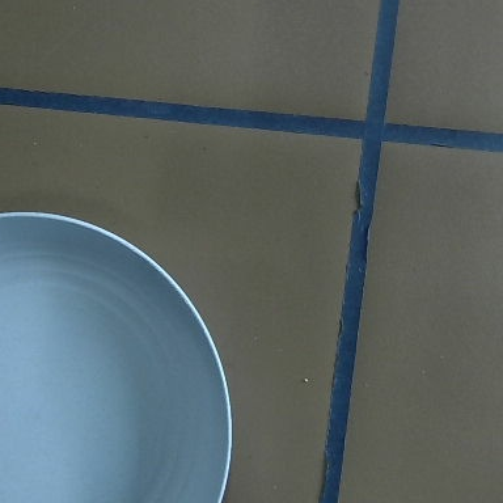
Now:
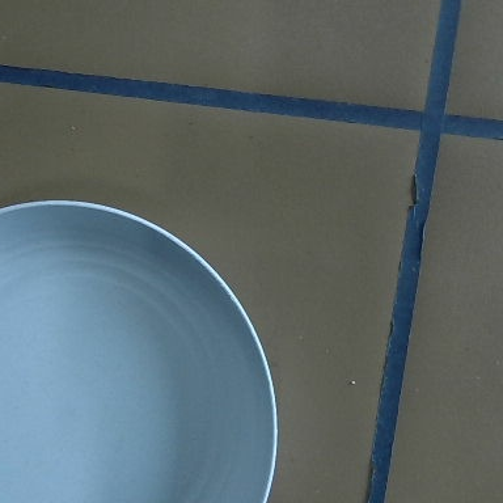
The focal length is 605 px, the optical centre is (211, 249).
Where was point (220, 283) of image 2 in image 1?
[176, 287]
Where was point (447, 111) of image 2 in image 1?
[386, 121]
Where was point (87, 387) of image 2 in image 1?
[51, 392]
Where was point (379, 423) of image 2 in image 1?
[332, 418]
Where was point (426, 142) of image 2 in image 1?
[368, 150]
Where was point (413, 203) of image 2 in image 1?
[357, 208]
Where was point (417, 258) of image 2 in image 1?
[363, 260]
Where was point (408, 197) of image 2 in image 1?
[352, 202]
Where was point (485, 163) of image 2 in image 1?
[423, 168]
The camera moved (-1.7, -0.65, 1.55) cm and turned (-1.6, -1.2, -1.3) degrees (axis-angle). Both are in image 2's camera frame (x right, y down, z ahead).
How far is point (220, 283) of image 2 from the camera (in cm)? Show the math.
Same point in image 1: (176, 287)
Lens distortion: small
With the camera's turn undone = (176, 287) rotated by (1.6, 1.2, 1.3) degrees = (188, 269)
Shift in x = 188 - 220 = -32 px
Pixels from centre = 188 - 211 = -23 px
Depth = (focal length × move right - pixels from centre × move ahead) / shift = (605 × (-1.7) - (-23) × 1.55) / (-32) = (-1028.5 - (-35.65)) / (-32) = -992.85 / (-32) = 31.0 cm
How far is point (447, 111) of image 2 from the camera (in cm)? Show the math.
Same point in image 1: (386, 121)
Lens distortion: small
With the camera's turn undone = (386, 121) rotated by (1.6, 1.2, 1.3) degrees = (404, 107)
Shift in x = 404 - 447 = -43 px
Pixels from centre = 404 - 211 = 193 px
Depth = (focal length × move right - pixels from centre × move ahead) / shift = (605 × (-1.7) - 193 × 1.55) / (-43) = (-1028.5 - 299.15) / (-43) = -1327.65 / (-43) = 30.9 cm
